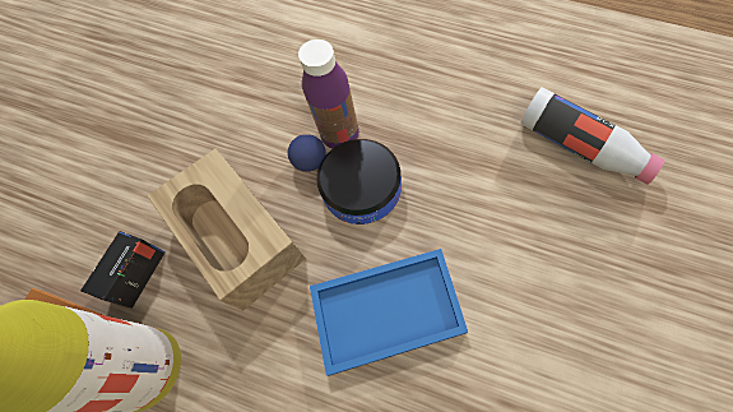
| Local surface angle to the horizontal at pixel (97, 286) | 0° |
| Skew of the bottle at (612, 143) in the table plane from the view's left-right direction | 37° |
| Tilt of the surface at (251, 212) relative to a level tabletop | 0° |
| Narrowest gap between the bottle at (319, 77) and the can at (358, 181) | 1.0 cm |
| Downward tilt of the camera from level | 68° |
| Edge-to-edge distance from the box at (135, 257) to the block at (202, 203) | 2.6 cm |
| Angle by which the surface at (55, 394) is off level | 90° |
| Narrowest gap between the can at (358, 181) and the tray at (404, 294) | 4.8 cm |
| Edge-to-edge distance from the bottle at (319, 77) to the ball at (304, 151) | 0.5 cm |
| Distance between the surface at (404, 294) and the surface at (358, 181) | 11.7 cm |
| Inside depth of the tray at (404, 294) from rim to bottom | 0.8 cm |
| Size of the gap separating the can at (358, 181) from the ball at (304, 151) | 0.4 cm |
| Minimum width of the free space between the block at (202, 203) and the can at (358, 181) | 4.8 cm |
